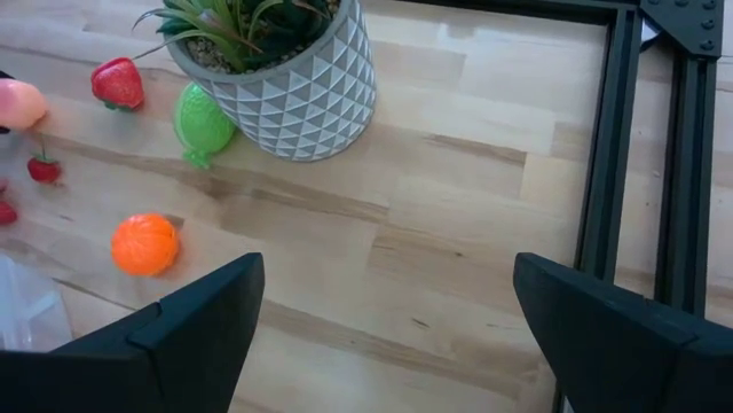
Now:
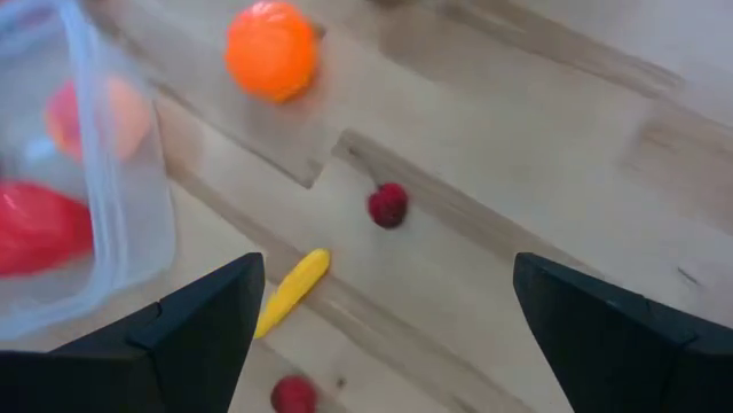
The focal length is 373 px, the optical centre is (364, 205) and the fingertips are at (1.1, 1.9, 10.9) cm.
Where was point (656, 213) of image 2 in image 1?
[392, 288]
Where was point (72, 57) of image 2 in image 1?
out of view
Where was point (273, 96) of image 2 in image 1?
[148, 274]
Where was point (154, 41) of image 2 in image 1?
[60, 251]
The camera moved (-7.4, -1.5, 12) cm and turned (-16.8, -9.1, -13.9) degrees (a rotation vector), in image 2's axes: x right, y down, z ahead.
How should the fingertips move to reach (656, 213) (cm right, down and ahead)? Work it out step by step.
Same point in image 1: (392, 288)
Lens distortion: small
Corrected for the turn = (392, 288) rotated by (16.8, 9.1, 13.9) degrees = (444, 190)
Disparity in x = 444 - 656 = -212 px
Pixels from centre = 444 - 364 = 80 px
Depth = (focal length * move right - pixels from centre * move ahead) / disparity = (373 * (-7.4) - 80 * 12) / (-212) = (-2760.2 - 960) / (-212) = -3720.2 / (-212) = 17.5 cm
Right of the camera: about 13.9 cm
Down from the camera: about 0.4 cm
From the fingertips = (right, down, depth) - fingertips = (13.9, 0.4, 17.5) - (1.1, 1.9, 10.9) = (12.8, -1.5, 6.6) cm
If I closed now, would that point be between the fingertips? no
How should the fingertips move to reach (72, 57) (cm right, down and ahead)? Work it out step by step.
Same point in image 1: out of view, so can't triangulate
Estimated depth: about 17.8 cm
Right of the camera: about -14.1 cm
Down from the camera: about -7.1 cm
From the fingertips = (right, down, depth) - fingertips = (-14.1, -7.1, 17.8) - (1.1, 1.9, 10.9) = (-15.2, -9.0, 6.9) cm
If I closed now, would that point be between the fingertips? no
